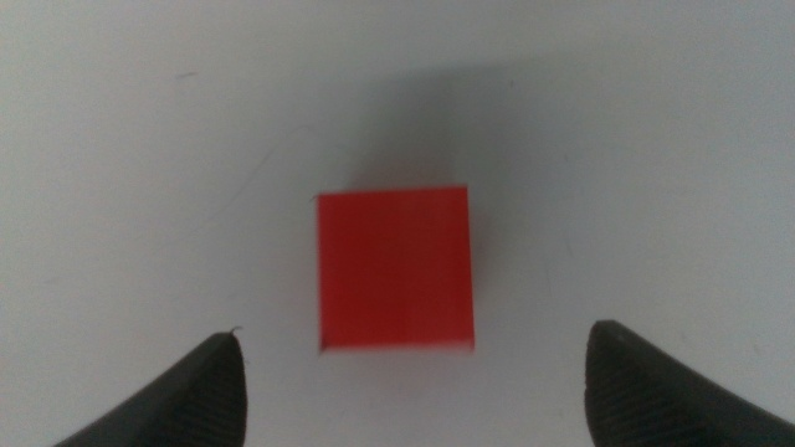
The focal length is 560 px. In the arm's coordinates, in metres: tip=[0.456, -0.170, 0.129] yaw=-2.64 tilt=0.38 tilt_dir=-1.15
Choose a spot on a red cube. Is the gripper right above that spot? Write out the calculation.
Red cube: pixel (393, 234)
Where the gripper would land: (405, 324)
Offset right in the image ≈ -0.003 m
Offset up in the image ≈ 0.029 m
Image right, in the arm's axes = (cos(yaw), sin(yaw)) = (cos(-2.64), sin(-2.64)) = (-0.877, -0.481)
Image up, in the arm's axes = (-sin(yaw), cos(yaw)) = (0.481, -0.877)
Move = offset right × image right + offset up × image up = -0.003 × (-0.877, -0.481) + 0.029 × (0.481, -0.877) = (0.017, -0.024) m
New position = tip + move = (0.456, -0.170) + (0.017, -0.024) = (0.473, -0.194) m
Length of the move = √(0.017² + (-0.024)²) = 0.029 m
Lined up (within 0.02 m)? 0.029 ≥ 0.02, so no
